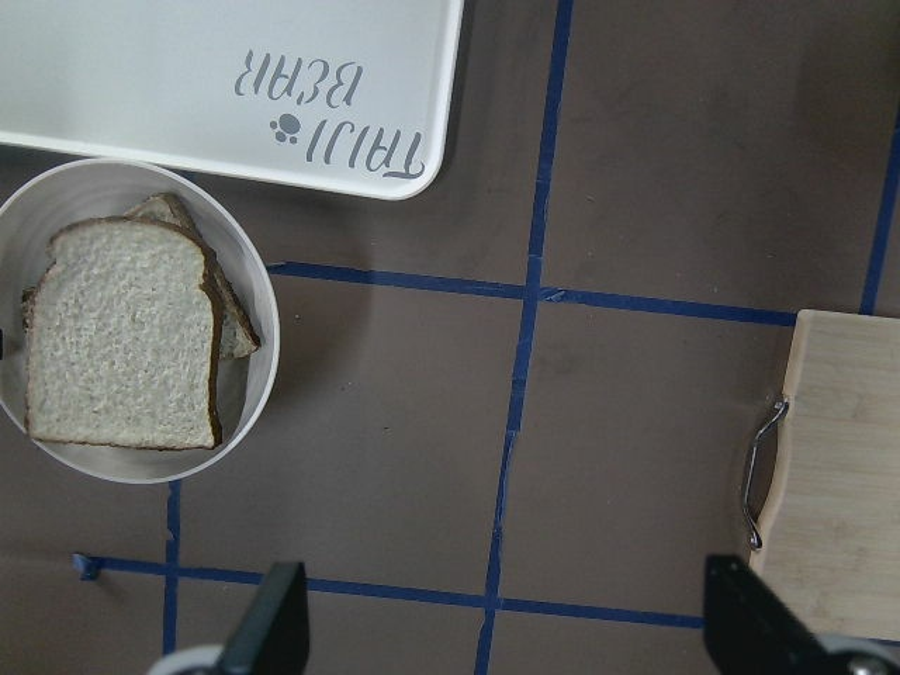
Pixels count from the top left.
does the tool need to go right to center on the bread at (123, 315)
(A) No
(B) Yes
(A)
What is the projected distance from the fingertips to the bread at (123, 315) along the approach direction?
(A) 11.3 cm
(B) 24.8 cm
(B)
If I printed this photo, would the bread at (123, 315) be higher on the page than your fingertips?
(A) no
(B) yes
(B)
